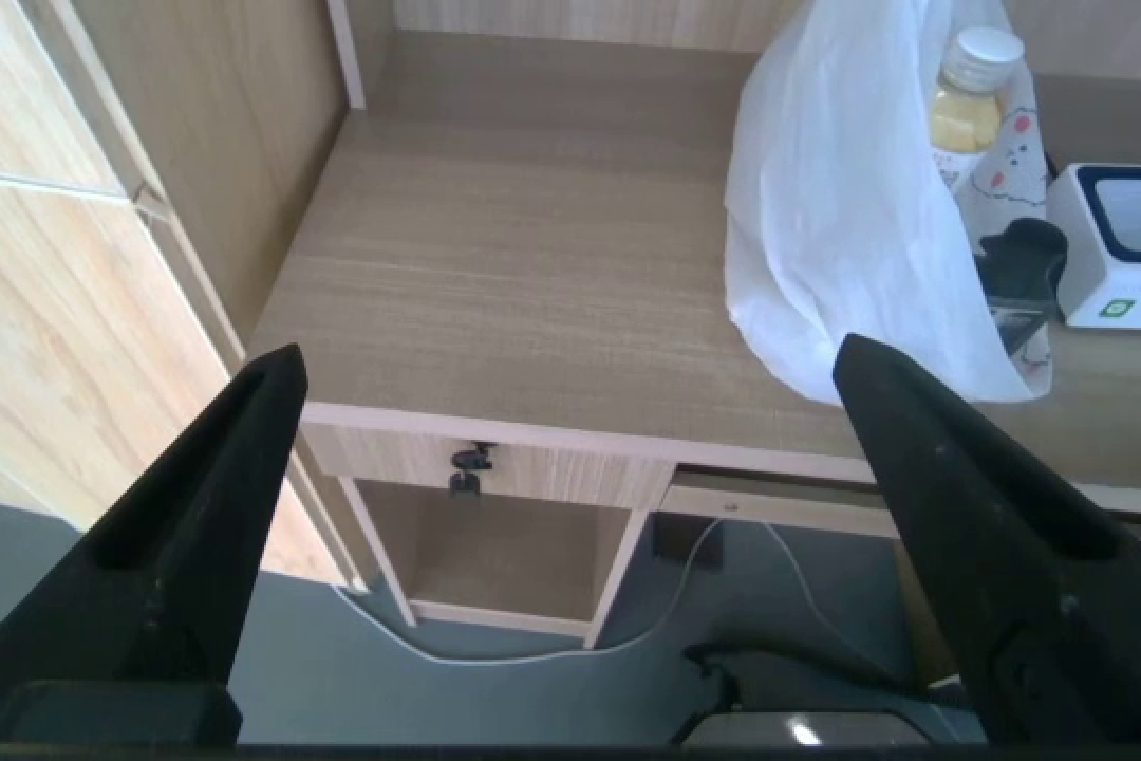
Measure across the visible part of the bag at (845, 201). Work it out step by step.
True size ~ 22.7 cm
Opposite edges: (724, 203), (1043, 199)
Apparent size = sqrt((1043 - 724)**2 + (203 - 199)**2) = 319 px
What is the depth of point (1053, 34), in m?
0.653
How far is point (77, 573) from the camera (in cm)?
7.8
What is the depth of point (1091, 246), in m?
0.478
